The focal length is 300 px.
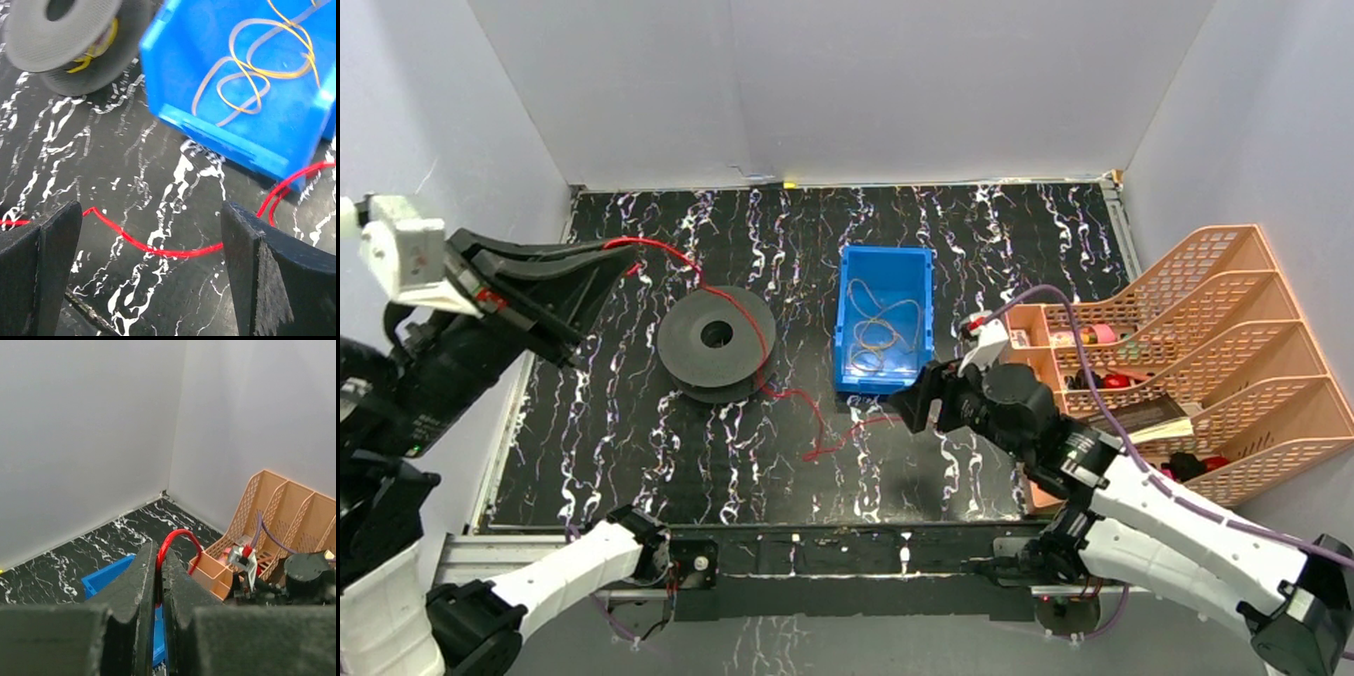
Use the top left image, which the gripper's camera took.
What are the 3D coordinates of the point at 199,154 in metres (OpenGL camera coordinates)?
(0.033, 0.014, -0.322)

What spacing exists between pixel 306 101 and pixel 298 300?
0.261 meters

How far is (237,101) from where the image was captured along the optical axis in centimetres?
31.6

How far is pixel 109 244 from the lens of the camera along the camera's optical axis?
0.337m

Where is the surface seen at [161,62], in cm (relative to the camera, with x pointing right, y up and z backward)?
(-0.6, 9.0, -25.9)

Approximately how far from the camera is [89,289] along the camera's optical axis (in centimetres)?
33.2

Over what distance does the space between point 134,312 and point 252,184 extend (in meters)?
0.175

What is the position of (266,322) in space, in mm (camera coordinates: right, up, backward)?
(29, -45, -87)

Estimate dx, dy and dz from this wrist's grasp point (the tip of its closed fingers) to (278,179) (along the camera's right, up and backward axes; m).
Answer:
(0.097, 0.010, -0.093)

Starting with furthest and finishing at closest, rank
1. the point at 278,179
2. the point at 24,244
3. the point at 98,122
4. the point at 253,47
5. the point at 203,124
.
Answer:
the point at 98,122, the point at 253,47, the point at 203,124, the point at 278,179, the point at 24,244

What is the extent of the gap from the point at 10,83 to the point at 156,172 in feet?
1.063

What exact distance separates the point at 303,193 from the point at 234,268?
0.584ft

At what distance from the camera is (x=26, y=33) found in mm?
395

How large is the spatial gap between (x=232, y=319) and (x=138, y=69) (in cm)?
30.3

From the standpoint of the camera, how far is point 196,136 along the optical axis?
0.281m

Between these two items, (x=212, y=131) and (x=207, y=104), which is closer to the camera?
(x=212, y=131)

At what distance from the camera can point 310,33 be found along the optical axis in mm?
303

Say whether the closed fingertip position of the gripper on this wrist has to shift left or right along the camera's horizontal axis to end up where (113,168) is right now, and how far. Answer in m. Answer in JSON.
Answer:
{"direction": "left", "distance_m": 0.055}

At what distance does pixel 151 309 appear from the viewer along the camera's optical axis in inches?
11.75

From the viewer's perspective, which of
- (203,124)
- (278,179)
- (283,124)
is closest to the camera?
(278,179)

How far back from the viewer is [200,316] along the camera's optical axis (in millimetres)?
278

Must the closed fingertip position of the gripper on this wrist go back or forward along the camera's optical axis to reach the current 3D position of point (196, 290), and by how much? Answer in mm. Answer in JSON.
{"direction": "forward", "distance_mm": 137}

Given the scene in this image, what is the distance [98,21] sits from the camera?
1.122ft

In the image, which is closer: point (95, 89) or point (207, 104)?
point (207, 104)

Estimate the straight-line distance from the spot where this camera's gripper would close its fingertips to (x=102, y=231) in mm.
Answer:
214

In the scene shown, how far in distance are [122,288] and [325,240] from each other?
0.202 m

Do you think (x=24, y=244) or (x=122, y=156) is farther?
(x=122, y=156)
